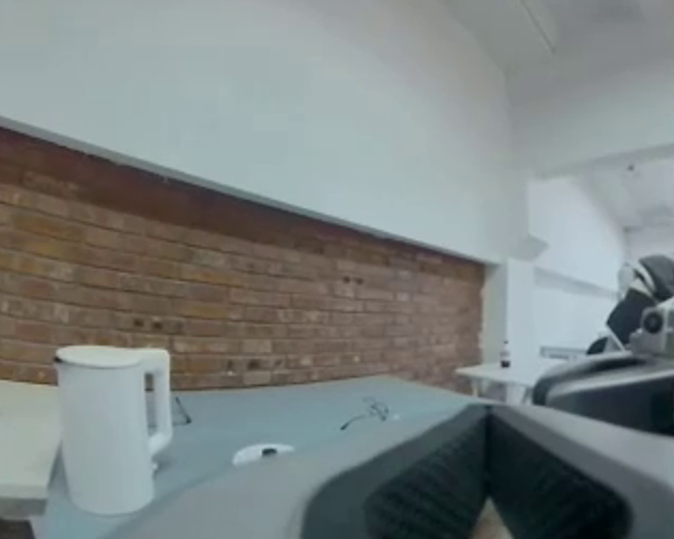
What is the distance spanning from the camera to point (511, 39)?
1760 mm

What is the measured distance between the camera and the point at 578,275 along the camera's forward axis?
2795 millimetres

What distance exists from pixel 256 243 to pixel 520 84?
2213 mm

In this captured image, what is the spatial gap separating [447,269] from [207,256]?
1266 millimetres

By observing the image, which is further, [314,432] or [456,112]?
[456,112]

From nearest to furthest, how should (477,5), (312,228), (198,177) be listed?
(198,177) < (312,228) < (477,5)

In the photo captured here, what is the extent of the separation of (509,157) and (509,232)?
60.1 cm

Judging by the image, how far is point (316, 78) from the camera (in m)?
1.222

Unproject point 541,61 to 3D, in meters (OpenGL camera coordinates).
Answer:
(1.420, 1.609, -1.819)

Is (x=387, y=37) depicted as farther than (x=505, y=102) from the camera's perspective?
No

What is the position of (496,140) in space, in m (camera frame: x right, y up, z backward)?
(1.063, 0.916, -1.965)

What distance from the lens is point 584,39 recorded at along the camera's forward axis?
151.7cm

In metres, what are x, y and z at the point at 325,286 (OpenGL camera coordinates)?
(-0.049, -0.070, -1.384)

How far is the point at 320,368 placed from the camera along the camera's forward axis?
1.350 metres

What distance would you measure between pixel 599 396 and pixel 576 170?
2.240 m

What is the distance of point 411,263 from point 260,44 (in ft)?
3.879

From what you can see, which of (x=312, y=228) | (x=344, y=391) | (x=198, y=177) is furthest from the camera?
(x=312, y=228)

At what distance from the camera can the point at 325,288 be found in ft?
4.538

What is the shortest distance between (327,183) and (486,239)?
1118 millimetres

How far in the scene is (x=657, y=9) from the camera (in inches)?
40.14

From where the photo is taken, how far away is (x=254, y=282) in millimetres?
1228

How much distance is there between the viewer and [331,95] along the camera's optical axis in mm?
1262

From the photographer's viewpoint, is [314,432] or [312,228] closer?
[314,432]
